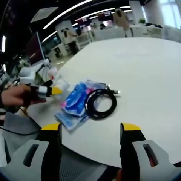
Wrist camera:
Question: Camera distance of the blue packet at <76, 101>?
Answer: approximately 270 mm

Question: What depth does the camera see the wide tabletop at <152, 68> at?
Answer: approximately 296 mm

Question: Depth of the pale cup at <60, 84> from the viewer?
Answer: approximately 313 mm

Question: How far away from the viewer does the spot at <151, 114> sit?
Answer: approximately 177 mm

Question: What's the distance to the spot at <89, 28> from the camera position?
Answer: approximately 2830 mm

